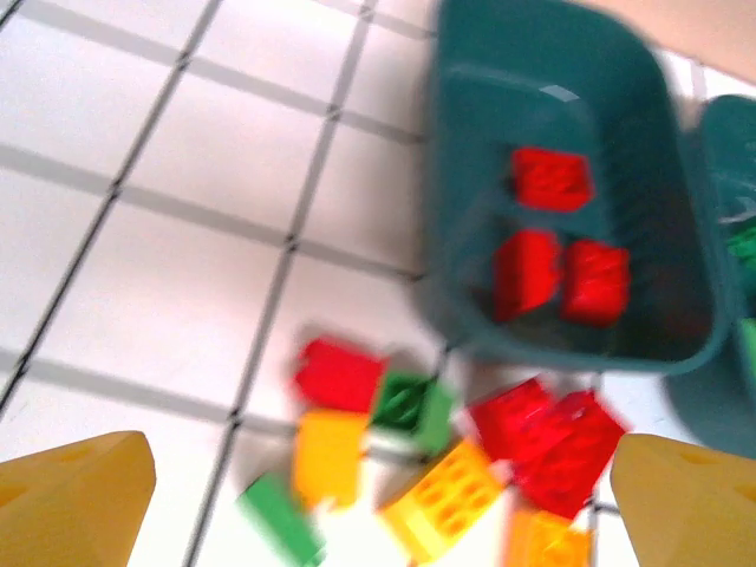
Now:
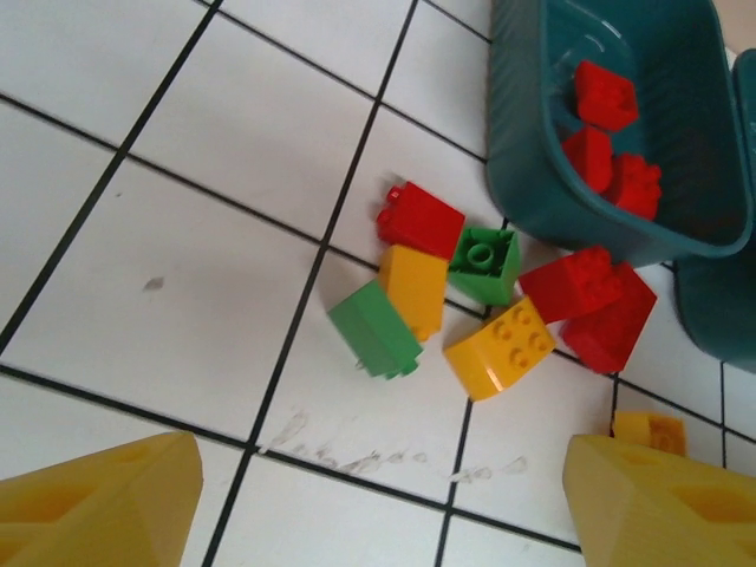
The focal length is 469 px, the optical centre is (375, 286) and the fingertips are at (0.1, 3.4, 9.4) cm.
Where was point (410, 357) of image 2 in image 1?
[314, 553]
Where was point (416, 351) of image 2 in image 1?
[319, 546]
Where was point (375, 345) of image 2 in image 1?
[281, 542]
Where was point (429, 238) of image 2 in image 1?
[344, 395]
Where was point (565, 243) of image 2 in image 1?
[510, 366]
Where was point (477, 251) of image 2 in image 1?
[401, 399]
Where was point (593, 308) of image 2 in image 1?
[532, 456]
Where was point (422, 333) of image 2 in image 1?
[341, 507]
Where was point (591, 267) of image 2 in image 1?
[526, 409]
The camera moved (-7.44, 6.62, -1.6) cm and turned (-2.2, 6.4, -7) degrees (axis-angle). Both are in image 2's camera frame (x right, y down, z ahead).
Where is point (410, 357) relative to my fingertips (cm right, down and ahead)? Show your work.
Same point in image 1: (314, 553)
Lens distortion: small
Without the rotation = (314, 553) rotated by (2.2, -6.4, 7) degrees = (230, 523)
Shift in x = 230 - 410 = -180 px
Pixels from centre = 230 - 375 = -145 px
Depth = (focal length · move right - pixels from centre · move ahead) / shift = (469 · (-7.44) - (-145) · (-1.6)) / (-180) = (-3489.36 - 232) / (-180) = -3721.36 / (-180) = 20.7 cm
Right of the camera = (x - centre x) · depth / focal length = (410 - 375) · 20.7 / 469 = 1.5 cm
Down from the camera = (y - centre y) · depth / focal length = (357 - 286) · 20.7 / 469 = 3.1 cm
Offset = (right, down, depth) - fingertips = (1.5, 3.1, 20.7) - (0.1, 3.4, 9.4) = (1.4, -0.3, 11.3) cm
Between the fingers? no
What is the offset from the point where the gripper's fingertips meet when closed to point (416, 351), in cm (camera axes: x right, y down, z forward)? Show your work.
Same point in image 1: (319, 546)
Lens distortion: small
Without the rotation = (319, 546) rotated by (2.2, -6.4, 7) degrees = (236, 517)
Shift in x = 236 - 416 = -180 px
Pixels from centre = 236 - 375 = -139 px
Depth = (focal length · move right - pixels from centre · move ahead) / shift = (469 · (-7.44) - (-139) · (-1.6)) / (-180) = (-3489.36 - 222.4) / (-180) = -3711.76 / (-180) = 20.6 cm
Right of the camera = (x - centre x) · depth / focal length = (416 - 375) · 20.6 / 469 = 1.8 cm
Down from the camera = (y - centre y) · depth / focal length = (351 - 286) · 20.6 / 469 = 2.9 cm
Offset = (right, down, depth) - fingertips = (1.8, 2.9, 20.6) - (0.1, 3.4, 9.4) = (1.7, -0.5, 11.2) cm
Between the fingers? no
